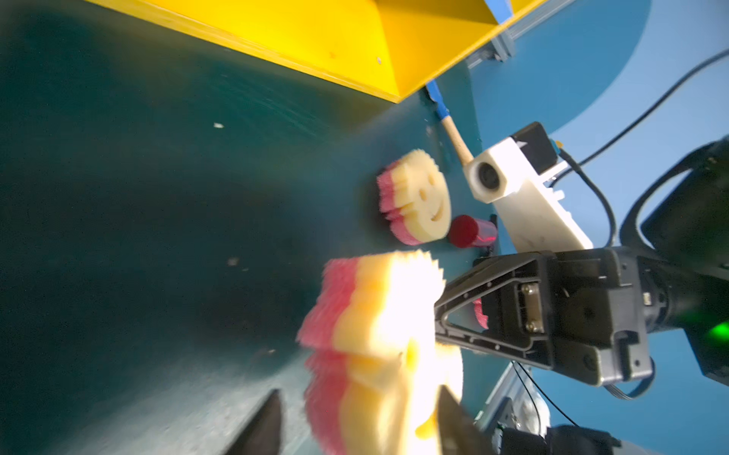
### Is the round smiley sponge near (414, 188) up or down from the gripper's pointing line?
Up.

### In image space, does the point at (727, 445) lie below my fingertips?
Yes.

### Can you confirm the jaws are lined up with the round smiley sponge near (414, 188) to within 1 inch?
No.

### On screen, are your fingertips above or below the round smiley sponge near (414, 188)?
Below.

